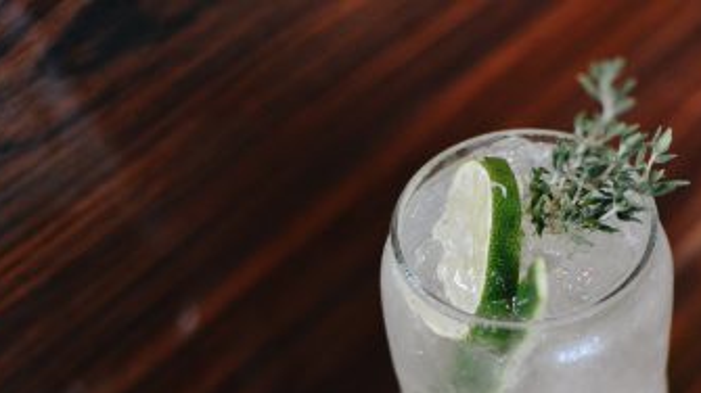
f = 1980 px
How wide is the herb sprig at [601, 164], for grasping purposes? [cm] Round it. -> approx. 4 centimeters
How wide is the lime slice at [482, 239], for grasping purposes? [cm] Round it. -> approx. 2 centimeters
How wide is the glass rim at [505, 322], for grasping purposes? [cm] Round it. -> approx. 6 centimeters
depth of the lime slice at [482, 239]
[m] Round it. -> approx. 0.47 meters
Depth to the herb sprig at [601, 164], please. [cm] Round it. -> approx. 46 centimeters
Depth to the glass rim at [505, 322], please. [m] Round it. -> approx. 0.47 meters
